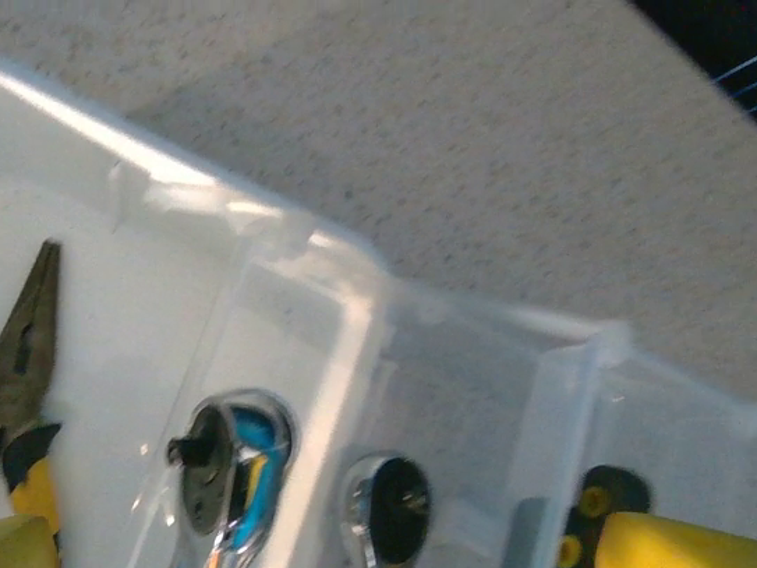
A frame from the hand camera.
If a tag for the gripper must sit beside it facing away from the black-yellow handle at (583, 558), should it go on the gripper's left or right side?
Left

If you were aiming the camera, would you swing it left or right to put the pliers at (10, 405) dead centre?
Left

In the camera image, is it false that the black-yellow handle at (583, 558) isn't on the pliers at (10, 405)'s left?
No

